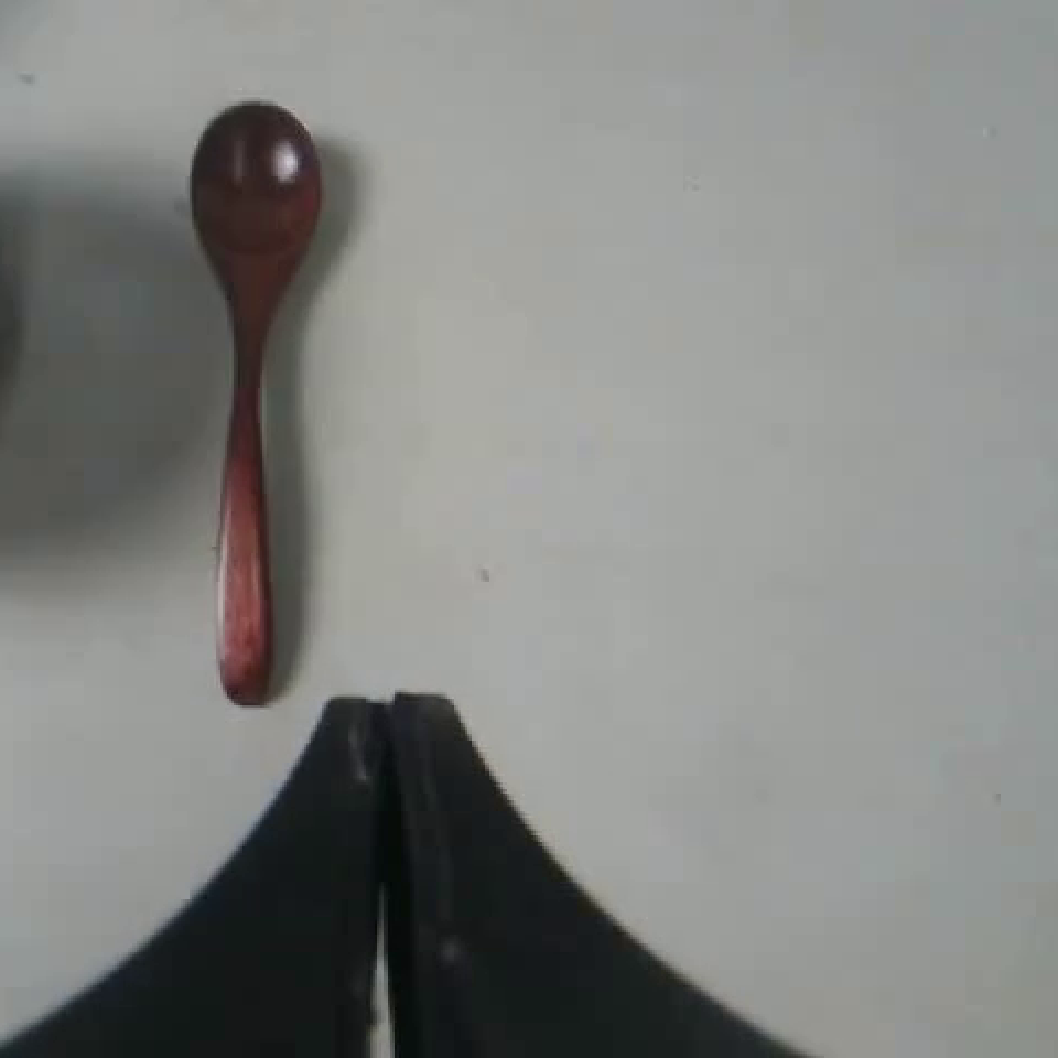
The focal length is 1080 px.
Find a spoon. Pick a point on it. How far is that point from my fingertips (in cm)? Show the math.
Where the fingertips would meet: pixel (393, 772), depth ~ 12.0 cm
Spoon: pixel (256, 175), depth ~ 32.4 cm
Ahead = object depth - fingertip depth = 32.4 - 12.0 = 20.4 cm
Right of the fingertips ~ -4.2 cm
Down from the fingertips ~ -12.4 cm
Distance = sqrt(ahead**2 + right**2 + down**2) = sqrt(20.4**2 + (-4.2)**2 + (-12.4)**2) = 24.2 cm
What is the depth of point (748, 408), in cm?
31.6
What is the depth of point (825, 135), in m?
0.351
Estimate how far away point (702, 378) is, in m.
0.319
